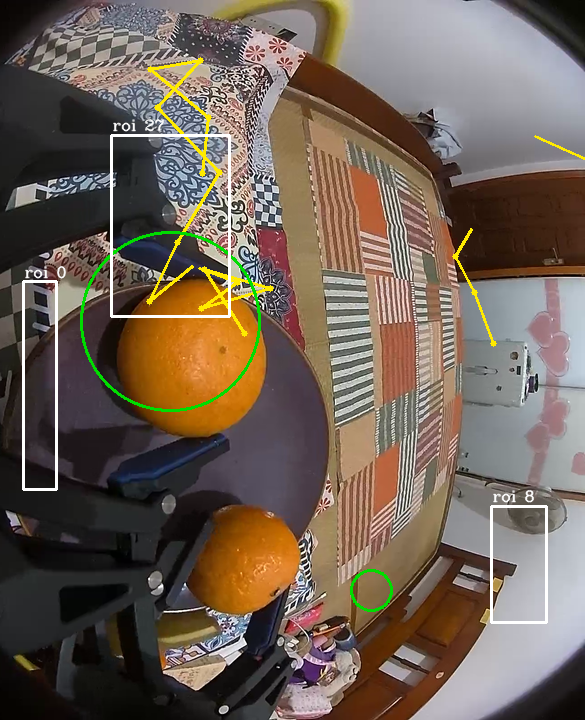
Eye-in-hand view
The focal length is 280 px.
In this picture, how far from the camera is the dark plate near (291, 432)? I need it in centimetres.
The camera is 17.3cm from the dark plate near (291, 432).
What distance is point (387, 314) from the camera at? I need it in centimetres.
Roughly 60.3cm.
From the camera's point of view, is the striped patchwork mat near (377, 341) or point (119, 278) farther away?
The striped patchwork mat near (377, 341) is deeper.
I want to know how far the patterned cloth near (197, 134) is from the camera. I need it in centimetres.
13.6cm from the camera.
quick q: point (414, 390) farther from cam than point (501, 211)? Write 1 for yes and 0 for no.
0
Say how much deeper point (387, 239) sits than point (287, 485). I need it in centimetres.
That's about 43.4cm.
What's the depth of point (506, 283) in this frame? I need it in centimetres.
Somewhere near 135.8cm.
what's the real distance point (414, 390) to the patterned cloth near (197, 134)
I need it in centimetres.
The distance is about 73.1cm.
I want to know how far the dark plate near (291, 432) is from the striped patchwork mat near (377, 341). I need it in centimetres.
About 45.3cm.
